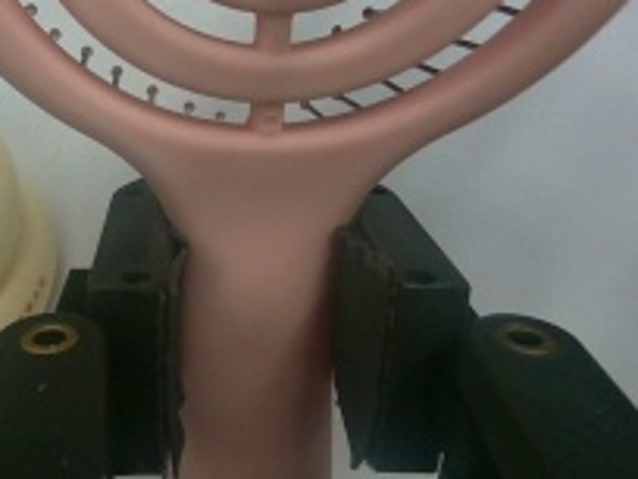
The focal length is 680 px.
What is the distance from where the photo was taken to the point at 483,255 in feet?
0.78

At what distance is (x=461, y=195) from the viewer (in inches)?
9.80

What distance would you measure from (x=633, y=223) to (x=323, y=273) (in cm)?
17.9

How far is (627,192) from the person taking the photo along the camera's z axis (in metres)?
0.25

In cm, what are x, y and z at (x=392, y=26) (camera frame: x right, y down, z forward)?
(0.7, -2.2, 7.2)

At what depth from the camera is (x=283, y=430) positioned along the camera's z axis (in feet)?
0.31

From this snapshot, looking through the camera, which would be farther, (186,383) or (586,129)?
(586,129)

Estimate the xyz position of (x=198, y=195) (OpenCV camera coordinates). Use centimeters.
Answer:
(-1.5, -0.5, 8.2)

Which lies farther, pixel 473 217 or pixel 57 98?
pixel 473 217

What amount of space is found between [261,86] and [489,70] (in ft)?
0.08

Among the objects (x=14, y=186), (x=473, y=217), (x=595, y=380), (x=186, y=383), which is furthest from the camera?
(x=473, y=217)

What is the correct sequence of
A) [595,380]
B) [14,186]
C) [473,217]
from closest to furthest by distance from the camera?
[595,380] → [14,186] → [473,217]

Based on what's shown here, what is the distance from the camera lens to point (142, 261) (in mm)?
78

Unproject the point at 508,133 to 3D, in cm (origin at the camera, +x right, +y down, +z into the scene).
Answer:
(6.6, -3.9, 26.1)

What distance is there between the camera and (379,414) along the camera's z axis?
81 millimetres

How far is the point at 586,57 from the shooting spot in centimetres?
27.6

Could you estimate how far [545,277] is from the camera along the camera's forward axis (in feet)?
0.76

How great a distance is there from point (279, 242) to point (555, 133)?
19.7cm

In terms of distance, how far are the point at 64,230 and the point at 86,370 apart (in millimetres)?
199

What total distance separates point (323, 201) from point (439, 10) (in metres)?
0.03

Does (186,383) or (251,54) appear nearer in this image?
(251,54)

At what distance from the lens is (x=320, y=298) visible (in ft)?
0.30
